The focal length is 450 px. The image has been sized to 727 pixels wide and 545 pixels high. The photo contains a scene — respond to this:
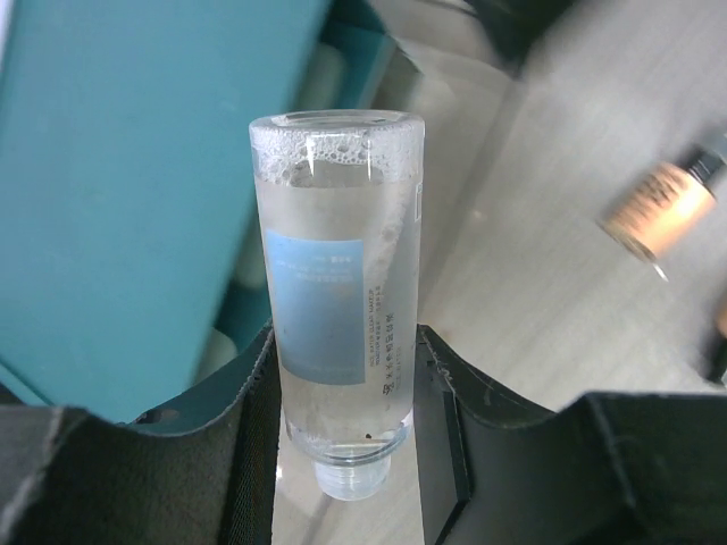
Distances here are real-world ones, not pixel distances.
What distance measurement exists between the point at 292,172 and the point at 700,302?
0.312 metres

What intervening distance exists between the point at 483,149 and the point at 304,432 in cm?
27.8

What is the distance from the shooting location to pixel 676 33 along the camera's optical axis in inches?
11.34

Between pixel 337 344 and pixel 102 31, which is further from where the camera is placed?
pixel 102 31

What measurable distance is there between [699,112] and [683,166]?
0.034 metres

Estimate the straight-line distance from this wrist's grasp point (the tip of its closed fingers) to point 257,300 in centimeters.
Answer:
19.4

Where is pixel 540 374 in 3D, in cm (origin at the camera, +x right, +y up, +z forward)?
(13.2, -7.5, 33.4)

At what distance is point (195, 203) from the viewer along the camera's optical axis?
0.812 ft

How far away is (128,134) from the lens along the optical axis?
0.264 meters

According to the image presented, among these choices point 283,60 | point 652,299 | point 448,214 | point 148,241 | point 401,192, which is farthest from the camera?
point 448,214

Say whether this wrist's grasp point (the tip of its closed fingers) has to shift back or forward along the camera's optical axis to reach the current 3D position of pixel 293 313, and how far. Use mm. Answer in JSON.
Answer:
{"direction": "back", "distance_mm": 41}

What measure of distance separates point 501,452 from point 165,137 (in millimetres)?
256

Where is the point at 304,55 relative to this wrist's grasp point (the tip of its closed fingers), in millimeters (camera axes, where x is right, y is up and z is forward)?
(-26, 125, 66)

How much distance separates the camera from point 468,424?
0.074 metres

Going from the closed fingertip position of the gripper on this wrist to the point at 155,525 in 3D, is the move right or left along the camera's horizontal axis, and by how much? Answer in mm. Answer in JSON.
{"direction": "left", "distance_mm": 22}

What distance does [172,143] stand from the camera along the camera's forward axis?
9.91 inches

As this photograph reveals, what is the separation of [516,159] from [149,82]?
9.86 inches

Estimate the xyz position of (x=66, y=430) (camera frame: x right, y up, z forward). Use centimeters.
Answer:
(-2.5, -1.3, 3.7)

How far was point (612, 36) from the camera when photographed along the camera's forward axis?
30.2cm

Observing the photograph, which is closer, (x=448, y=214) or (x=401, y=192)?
(x=401, y=192)

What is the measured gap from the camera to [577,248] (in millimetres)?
319

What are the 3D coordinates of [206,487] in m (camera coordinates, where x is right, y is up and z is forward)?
(-0.022, -0.030, 0.062)

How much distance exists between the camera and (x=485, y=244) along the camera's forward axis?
0.344 meters

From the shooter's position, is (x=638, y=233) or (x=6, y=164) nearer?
(x=638, y=233)

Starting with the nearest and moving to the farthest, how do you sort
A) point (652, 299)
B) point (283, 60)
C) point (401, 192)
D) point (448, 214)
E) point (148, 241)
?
point (401, 192) → point (283, 60) → point (148, 241) → point (652, 299) → point (448, 214)

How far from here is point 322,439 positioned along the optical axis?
123mm

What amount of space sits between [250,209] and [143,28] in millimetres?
128
